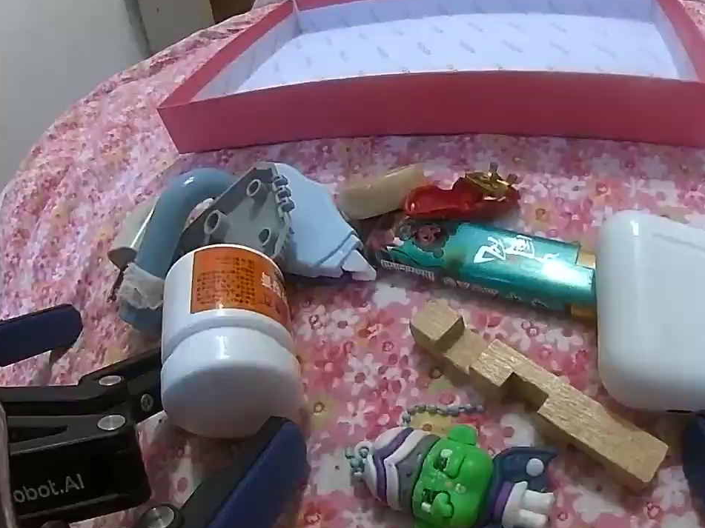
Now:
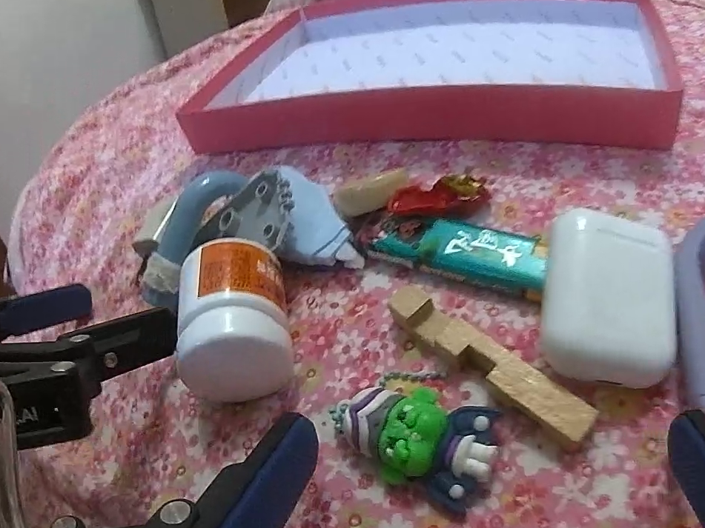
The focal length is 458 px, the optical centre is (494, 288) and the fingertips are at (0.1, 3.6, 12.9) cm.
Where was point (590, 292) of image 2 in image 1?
[652, 306]
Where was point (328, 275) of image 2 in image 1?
[334, 288]
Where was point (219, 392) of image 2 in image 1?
[211, 429]
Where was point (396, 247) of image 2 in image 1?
[416, 256]
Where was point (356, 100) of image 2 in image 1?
[358, 89]
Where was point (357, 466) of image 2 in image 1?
[382, 519]
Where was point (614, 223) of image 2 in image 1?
[670, 227]
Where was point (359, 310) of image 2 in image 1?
[373, 330]
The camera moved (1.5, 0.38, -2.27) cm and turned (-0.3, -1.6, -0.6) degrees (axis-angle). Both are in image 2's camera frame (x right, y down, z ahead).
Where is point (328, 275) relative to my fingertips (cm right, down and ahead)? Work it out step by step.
In image 1: (334, 288)
Lens distortion: too large to triangulate
Depth ≈ 17.0 cm
Right of the camera ≈ -6.4 cm
Down from the camera ≈ -0.5 cm
Offset = (right, down, depth) − fingertips = (-6.4, -0.5, 17.0) − (0.1, 3.6, 12.9) = (-6.5, -4.1, 4.1) cm
Would the fingertips close on that exact spot? no
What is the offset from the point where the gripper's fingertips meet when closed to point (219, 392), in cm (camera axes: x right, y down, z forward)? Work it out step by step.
In image 1: (211, 429)
Lens distortion: too large to triangulate
Depth ≈ 12.8 cm
Right of the camera ≈ -9.0 cm
Down from the camera ≈ 3.4 cm
Offset = (right, down, depth) − fingertips = (-9.0, 3.4, 12.8) − (0.1, 3.6, 12.9) = (-9.1, -0.2, -0.1) cm
Would the fingertips close on that exact spot? no
